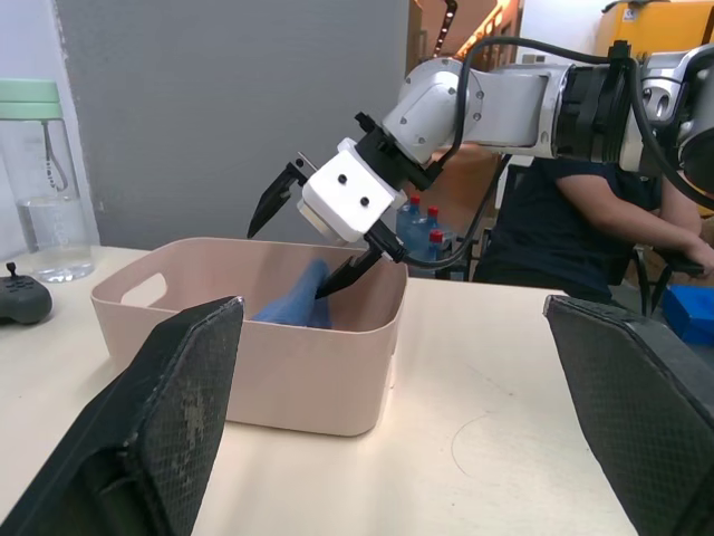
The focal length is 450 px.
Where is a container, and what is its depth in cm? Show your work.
Position in the image: (34, 134)
Edge pixels: (20, 80), (63, 280)
Size in the image = √((63 − 20)² + (280 − 80)²) = 205 px
Actual size ≈ 24.9 cm
Depth = focal length × actual size / size in the image = 450 × 24.9 / 205 = 54.7 cm
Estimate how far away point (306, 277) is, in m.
0.40
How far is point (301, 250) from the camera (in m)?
0.43
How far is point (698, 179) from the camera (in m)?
0.25
